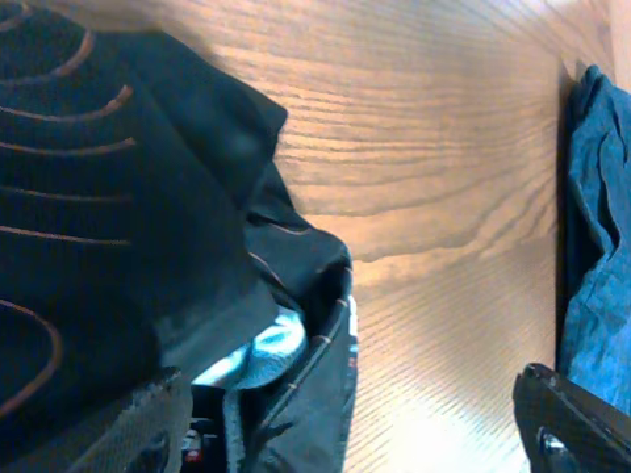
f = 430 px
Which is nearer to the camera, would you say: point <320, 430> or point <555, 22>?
Going with point <320, 430>.

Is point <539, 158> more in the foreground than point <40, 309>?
No.

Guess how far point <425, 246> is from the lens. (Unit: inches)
Roughly 10.8 inches.

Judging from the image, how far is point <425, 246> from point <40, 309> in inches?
8.7 inches or so.

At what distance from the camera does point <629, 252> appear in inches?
15.8 inches.

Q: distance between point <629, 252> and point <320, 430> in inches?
They're about 16.2 inches apart.

